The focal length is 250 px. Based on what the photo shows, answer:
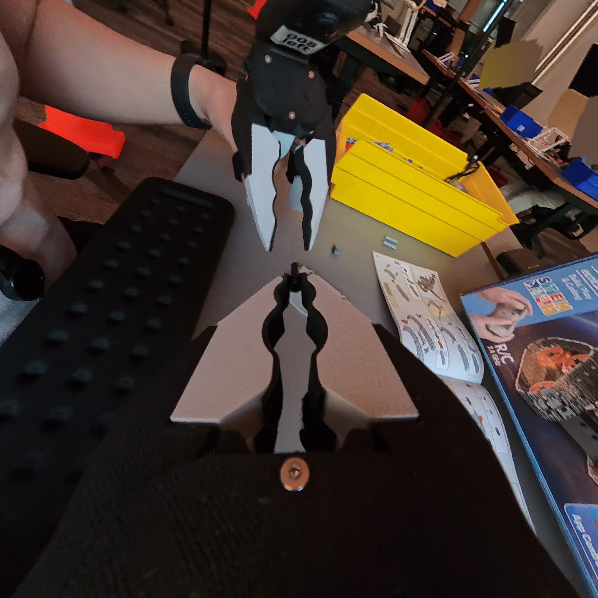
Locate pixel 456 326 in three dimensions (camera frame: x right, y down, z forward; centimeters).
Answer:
(20.8, 3.7, 33.2)

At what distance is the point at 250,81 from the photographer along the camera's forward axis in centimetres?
20.2

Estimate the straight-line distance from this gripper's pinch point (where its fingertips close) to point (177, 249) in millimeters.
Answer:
134

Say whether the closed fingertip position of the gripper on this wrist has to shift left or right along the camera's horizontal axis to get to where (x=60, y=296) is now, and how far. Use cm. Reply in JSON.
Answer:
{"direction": "left", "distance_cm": 16.1}

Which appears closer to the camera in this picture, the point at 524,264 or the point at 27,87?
the point at 27,87

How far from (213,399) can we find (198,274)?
0.564 ft

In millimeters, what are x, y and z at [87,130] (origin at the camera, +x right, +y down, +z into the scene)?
(-909, -721, 1076)

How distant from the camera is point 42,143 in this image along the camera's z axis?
36.6 cm

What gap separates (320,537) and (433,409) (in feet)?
0.14

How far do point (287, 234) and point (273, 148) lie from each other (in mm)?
119

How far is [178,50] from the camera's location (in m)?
2.17

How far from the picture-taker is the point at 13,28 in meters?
0.23

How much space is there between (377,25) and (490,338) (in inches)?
71.20

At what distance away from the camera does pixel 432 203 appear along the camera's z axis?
0.39 m

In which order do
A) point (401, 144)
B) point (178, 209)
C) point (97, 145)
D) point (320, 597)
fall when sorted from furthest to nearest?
point (97, 145), point (401, 144), point (178, 209), point (320, 597)

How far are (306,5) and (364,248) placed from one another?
26.4cm

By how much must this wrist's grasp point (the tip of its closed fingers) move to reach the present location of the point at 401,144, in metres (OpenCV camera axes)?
(0.207, -0.297, 0.350)

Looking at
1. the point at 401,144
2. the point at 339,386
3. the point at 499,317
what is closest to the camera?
the point at 339,386

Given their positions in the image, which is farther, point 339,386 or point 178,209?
point 178,209

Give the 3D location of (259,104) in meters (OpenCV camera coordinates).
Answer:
(-0.032, -0.160, 0.206)

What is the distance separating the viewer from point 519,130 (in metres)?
2.09

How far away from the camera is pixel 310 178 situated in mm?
237

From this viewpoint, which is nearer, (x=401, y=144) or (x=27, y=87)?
(x=27, y=87)

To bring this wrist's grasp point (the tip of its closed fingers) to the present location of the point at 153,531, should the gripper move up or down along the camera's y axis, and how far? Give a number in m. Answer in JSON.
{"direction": "down", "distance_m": 0.053}

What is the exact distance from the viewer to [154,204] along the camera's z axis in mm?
246

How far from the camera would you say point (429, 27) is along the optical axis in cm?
443.3

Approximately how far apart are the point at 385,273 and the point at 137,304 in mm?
301
